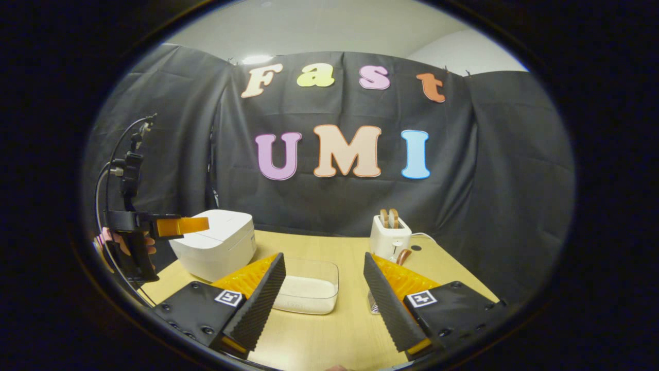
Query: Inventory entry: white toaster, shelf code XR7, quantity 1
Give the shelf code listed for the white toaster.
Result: XR7
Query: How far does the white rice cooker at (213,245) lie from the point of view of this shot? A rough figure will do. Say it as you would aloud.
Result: Twelve inches.
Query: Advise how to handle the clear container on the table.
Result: Keep it level and grip it gently.
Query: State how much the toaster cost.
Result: I can't tell the toaster's price from a photo.
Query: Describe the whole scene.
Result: A fisheye view shows a light wooden table holding a few items, including white appliances and a clear container, with two black and orange gripper jaws in the foreground. Another gripper-like device is at the left. Behind the table, colourful letters are fixed to a black curtain.
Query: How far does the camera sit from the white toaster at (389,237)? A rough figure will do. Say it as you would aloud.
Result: Twenty-one inches.
